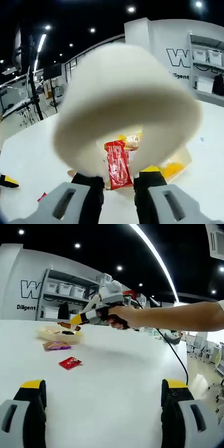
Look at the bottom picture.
Which is closer to the camera if you compare the red wrapper located at [70, 361] and the surface at [142, 315]?
the red wrapper located at [70, 361]
Estimate the camera's range to the shelf located at [73, 298]. No need to be exact. Write numbers in words.
eighty-three inches
What is the distance between the camera and the surface at [89, 359]? No need to be exact. Write numbers in words.
ten inches
